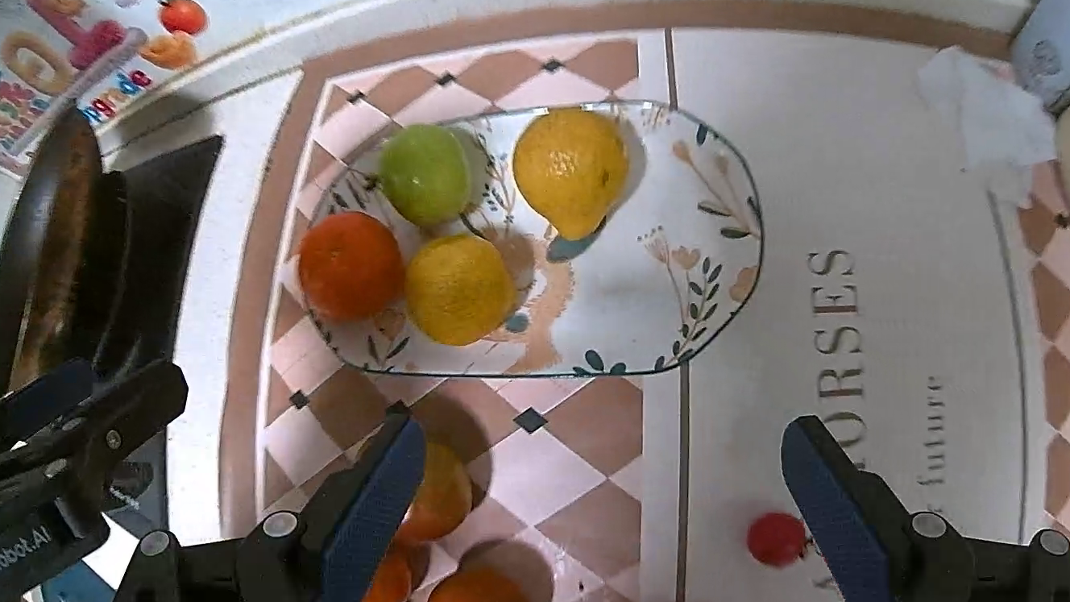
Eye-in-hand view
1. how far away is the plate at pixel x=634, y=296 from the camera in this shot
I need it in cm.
approximately 26.7 centimetres
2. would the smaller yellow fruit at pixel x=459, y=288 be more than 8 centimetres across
no
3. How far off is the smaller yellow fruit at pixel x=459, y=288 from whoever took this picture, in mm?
approximately 234 millimetres
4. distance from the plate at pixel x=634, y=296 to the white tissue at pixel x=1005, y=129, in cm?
approximately 30.3 centimetres
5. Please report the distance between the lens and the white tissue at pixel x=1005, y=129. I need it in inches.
approximately 10.3 inches
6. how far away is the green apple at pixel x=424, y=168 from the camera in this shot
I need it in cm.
approximately 25.3 centimetres
